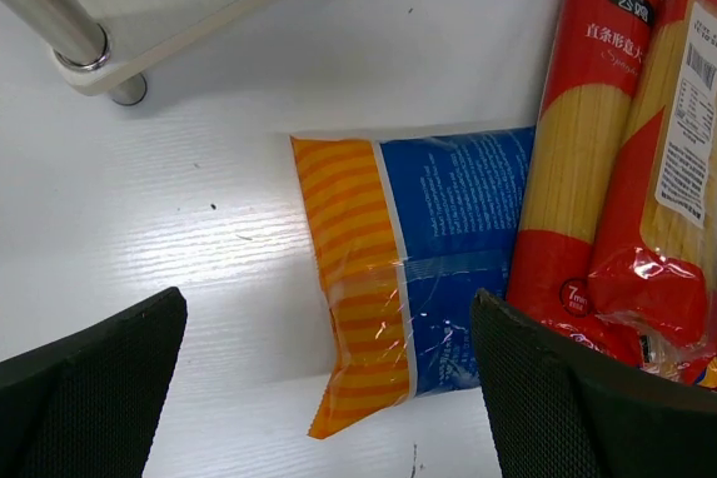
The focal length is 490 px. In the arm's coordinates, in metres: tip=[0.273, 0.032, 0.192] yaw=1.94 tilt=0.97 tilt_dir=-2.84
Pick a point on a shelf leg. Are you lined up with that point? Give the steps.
Shelf leg: at (50, 14)
Where the gripper would land if it went straight down: (309, 288)
Error right in the picture ~ -0.113 m
Error up in the picture ~ 0.115 m
Picture right, in the arm's axes = (cos(yaw), sin(yaw)) = (cos(1.94), sin(1.94)) = (-0.361, 0.933)
Picture up, in the arm's axes = (-sin(yaw), cos(yaw)) = (-0.933, -0.361)
Move = error right * picture right + error up * picture up = -0.113 * (-0.361, 0.933) + 0.115 * (-0.933, -0.361) = (-0.067, -0.147) m
Goal = tip + move = (0.273, 0.032) + (-0.067, -0.147) = (0.206, -0.115) m
Length of the move = sqrt((-0.067)**2 + (-0.147)**2) = 0.162 m
Lined up (within 0.02 m)? 0.162 >= 0.02, so no
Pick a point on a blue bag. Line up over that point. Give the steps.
Blue bag: at (426, 275)
Where the gripper would land if it went straight down: (309, 288)
Error right in the picture ~ 0.062 m
Error up in the picture ~ 0.008 m
Picture right, in the arm's axes = (cos(yaw), sin(yaw)) = (cos(1.94), sin(1.94)) = (-0.361, 0.933)
Picture up, in the arm's axes = (-sin(yaw), cos(yaw)) = (-0.933, -0.361)
Move = error right * picture right + error up * picture up = 0.062 * (-0.361, 0.933) + 0.008 * (-0.933, -0.361) = (-0.030, 0.055) m
Goal = tip + move = (0.273, 0.032) + (-0.030, 0.055) = (0.243, 0.087) m
Length of the move = sqrt((-0.030)**2 + 0.055**2) = 0.063 m
Lined up before the move (within 0.02 m)? 0.063 >= 0.02, so no
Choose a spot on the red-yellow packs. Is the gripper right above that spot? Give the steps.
Red-yellow packs: at (626, 175)
Where the gripper would land if it went straight down: (309, 288)
Error right in the picture ~ 0.173 m
Error up in the picture ~ 0.064 m
Picture right, in the arm's axes = (cos(yaw), sin(yaw)) = (cos(1.94), sin(1.94)) = (-0.361, 0.933)
Picture up, in the arm's axes = (-sin(yaw), cos(yaw)) = (-0.933, -0.361)
Move = error right * picture right + error up * picture up = 0.173 * (-0.361, 0.933) + 0.064 * (-0.933, -0.361) = (-0.122, 0.138) m
Goal = tip + move = (0.273, 0.032) + (-0.122, 0.138) = (0.151, 0.170) m
Length of the move = sqrt((-0.122)**2 + 0.138**2) = 0.184 m
Lined up (within 0.02 m)? 0.184 >= 0.02, so no
